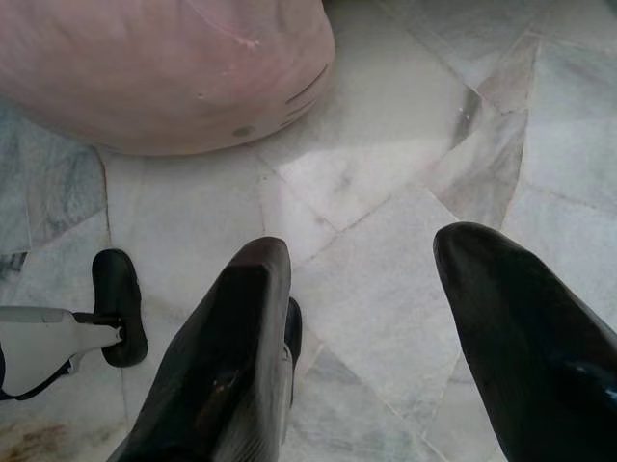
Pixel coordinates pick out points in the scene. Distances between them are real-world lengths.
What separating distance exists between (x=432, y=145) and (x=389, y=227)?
15.1cm

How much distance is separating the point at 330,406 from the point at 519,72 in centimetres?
62.3

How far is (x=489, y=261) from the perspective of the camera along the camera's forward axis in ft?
0.255

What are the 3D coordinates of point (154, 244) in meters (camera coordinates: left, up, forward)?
(0.253, -0.035, 0.655)

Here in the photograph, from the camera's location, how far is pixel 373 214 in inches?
24.77

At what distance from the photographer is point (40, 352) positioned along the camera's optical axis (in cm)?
41.4

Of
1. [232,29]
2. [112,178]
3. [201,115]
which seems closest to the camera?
[232,29]

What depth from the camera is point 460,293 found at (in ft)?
0.292

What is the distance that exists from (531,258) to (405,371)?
59.2 cm

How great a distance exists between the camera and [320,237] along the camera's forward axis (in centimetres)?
63.5

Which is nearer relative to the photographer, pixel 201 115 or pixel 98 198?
pixel 201 115

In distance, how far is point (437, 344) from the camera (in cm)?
60.8

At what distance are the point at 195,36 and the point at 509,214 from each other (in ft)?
1.726

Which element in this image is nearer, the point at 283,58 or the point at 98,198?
the point at 283,58

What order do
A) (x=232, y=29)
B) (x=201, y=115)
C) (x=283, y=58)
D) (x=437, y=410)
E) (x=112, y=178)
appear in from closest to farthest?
(x=232, y=29) → (x=283, y=58) → (x=201, y=115) → (x=437, y=410) → (x=112, y=178)

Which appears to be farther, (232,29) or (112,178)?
(112,178)

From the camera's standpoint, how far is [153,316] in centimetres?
65.3

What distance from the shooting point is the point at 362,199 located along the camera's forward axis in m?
0.632

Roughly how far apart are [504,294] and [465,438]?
2.159 ft

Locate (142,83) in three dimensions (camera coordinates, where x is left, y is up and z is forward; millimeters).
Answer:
(163, 142, 389)

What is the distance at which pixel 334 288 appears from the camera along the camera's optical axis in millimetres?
628

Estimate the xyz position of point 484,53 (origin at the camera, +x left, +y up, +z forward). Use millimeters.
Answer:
(-295, 280, 630)

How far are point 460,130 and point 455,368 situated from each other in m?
0.381
